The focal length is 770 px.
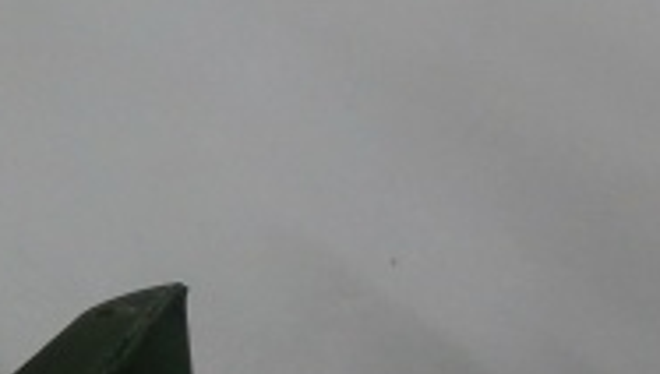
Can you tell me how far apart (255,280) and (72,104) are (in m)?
0.061

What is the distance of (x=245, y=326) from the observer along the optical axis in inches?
5.57

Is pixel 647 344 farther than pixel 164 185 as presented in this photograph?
No

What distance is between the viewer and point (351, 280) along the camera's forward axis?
14.3cm

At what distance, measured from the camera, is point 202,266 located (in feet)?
0.490

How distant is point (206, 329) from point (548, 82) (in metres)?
0.085

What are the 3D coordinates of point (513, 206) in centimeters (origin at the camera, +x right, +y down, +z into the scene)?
(3.5, 0.4, 14.5)

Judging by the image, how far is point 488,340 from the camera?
13.2cm

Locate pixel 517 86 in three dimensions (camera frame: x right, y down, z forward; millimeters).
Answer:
(39, -21, 160)

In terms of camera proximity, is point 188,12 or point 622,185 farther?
point 188,12

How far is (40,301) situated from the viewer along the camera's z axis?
0.151 m

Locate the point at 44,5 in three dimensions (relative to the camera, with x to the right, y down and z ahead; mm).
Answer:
(-65, -41, 192)

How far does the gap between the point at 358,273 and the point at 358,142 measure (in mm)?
29

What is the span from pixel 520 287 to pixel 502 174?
0.080ft

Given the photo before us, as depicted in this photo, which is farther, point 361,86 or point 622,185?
point 361,86

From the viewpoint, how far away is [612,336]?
0.129 metres

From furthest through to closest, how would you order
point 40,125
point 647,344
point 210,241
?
point 40,125 > point 210,241 > point 647,344

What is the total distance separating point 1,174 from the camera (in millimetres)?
168

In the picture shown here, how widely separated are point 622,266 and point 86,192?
0.107 metres

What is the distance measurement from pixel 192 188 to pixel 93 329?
0.074 metres

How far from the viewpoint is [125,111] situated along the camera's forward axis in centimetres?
17.2

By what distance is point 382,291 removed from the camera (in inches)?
5.54

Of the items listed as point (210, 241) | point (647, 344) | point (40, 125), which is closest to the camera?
point (647, 344)
